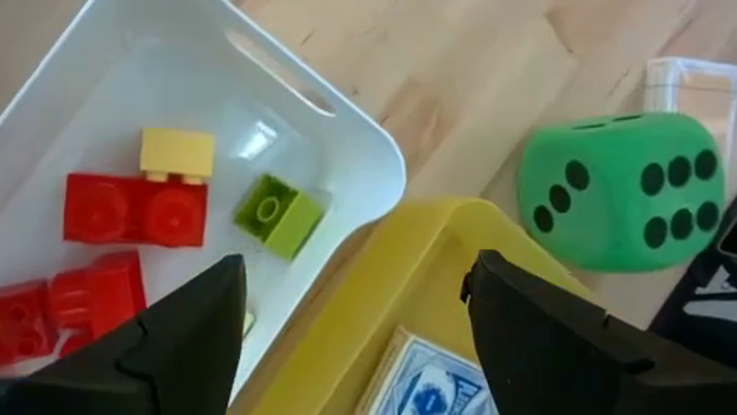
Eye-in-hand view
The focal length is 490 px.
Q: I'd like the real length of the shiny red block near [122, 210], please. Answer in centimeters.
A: 6.0 centimeters
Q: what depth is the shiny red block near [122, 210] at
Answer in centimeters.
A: 21.1 centimeters
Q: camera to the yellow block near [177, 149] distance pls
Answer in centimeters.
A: 22.0 centimeters
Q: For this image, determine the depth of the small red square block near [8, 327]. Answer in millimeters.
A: 217 millimeters
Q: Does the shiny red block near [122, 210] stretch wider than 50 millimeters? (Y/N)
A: N
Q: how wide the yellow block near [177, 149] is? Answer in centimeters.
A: 2.0 centimeters
